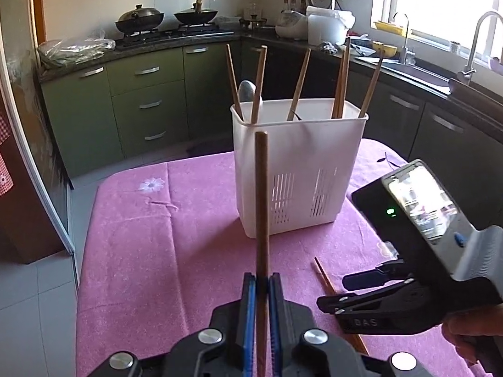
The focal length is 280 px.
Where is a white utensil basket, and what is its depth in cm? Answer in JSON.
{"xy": [300, 169], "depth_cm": 30.0}
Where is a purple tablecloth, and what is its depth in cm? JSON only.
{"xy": [153, 279], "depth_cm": 30.2}
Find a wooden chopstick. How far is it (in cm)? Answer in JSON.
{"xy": [261, 206], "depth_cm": 11.8}
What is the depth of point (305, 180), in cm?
31.3
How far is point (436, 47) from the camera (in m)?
1.065
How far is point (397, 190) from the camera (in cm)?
16.1
